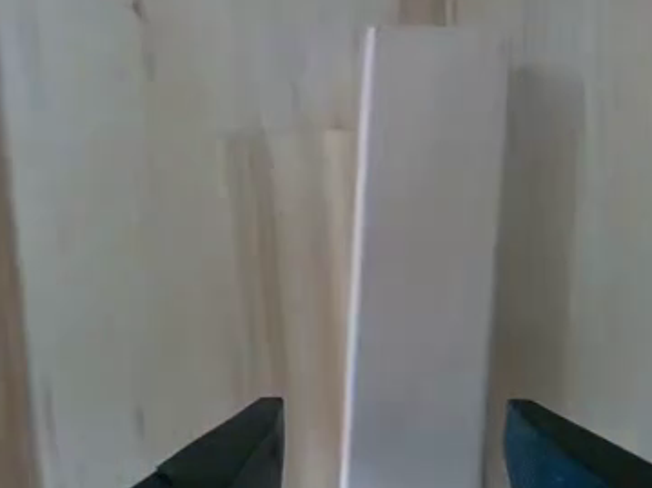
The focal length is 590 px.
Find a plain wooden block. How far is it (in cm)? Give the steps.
Position in the image: (433, 68)
Edge pixels: (351, 313), (489, 320)
Apparent span = √((489 − 351)² + (320 − 313)²) = 138 px
Real span ≈ 2.8 cm
Distance = focal length × real span / apparent span = 590 × 2.8 / 138 = 12.0 cm
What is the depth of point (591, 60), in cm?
13.2
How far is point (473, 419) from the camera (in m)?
0.122
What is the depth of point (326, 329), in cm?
13.5
